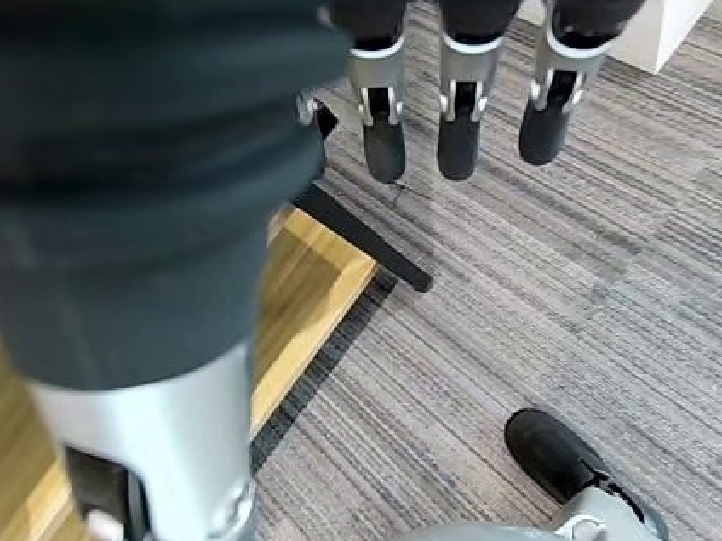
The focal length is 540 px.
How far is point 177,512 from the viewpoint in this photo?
6.7 cm

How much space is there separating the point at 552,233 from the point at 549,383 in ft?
0.580

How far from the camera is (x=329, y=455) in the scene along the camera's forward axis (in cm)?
66.3

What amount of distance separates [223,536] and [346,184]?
70.7 cm

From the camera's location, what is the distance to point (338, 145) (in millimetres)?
787

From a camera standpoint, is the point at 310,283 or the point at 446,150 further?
the point at 310,283

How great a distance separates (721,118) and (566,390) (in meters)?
0.355

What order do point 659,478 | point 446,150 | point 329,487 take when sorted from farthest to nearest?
point 329,487 → point 659,478 → point 446,150

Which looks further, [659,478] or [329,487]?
[329,487]

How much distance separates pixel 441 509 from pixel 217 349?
0.610m

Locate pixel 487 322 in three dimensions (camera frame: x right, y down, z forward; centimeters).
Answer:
(15.2, 6.2, 63.7)

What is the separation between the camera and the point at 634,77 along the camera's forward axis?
65.7 centimetres

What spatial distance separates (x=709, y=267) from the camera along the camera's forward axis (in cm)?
57.1

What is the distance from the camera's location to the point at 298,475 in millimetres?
671

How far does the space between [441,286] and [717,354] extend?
29.8cm

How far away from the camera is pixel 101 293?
4.8 centimetres

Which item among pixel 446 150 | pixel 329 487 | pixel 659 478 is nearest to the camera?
pixel 446 150

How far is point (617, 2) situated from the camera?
0.242 ft

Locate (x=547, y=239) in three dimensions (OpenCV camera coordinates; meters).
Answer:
(0.223, -0.037, 0.639)

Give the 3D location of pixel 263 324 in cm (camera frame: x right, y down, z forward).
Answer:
(-11.2, 6.2, 61.1)

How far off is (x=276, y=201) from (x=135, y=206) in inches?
0.55

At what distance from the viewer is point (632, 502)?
51.6 centimetres
